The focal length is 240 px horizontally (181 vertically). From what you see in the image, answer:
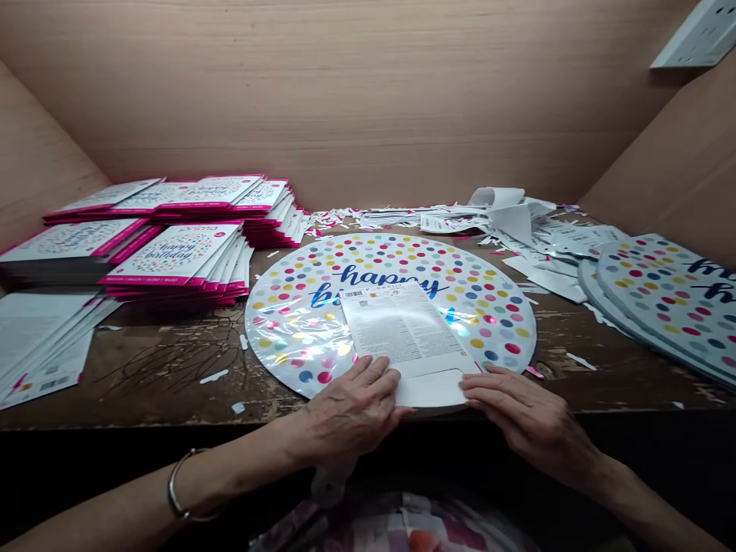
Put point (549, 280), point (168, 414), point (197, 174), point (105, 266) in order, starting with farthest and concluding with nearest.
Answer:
1. point (197, 174)
2. point (549, 280)
3. point (105, 266)
4. point (168, 414)

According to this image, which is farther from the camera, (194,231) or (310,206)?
(310,206)

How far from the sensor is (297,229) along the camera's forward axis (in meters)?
0.550

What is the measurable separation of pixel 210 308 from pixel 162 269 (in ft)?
0.324

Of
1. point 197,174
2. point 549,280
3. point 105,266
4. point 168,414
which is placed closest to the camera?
point 168,414

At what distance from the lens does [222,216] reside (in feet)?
1.360

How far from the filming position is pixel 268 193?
0.471 m

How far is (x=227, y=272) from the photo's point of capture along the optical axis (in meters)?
0.364

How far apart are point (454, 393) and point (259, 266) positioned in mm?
406

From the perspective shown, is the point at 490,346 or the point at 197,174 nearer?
the point at 490,346

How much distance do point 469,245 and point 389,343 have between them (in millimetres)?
350

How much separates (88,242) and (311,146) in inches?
18.19

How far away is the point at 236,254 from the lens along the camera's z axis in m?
0.407

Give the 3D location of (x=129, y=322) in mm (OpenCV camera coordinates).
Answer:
(-357, 92, 340)

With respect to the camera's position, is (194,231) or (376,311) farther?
(194,231)

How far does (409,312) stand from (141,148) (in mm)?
745

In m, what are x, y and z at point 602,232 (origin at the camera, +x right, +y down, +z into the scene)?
(0.528, -0.129, 0.574)

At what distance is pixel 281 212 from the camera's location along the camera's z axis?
0.500 metres

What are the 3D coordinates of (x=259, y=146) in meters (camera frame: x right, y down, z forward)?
(-0.237, -0.377, 0.511)

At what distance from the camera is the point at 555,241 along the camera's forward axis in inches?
21.25

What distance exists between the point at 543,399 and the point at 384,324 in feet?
0.606

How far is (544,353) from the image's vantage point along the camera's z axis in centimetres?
32.6

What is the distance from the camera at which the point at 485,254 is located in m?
0.501
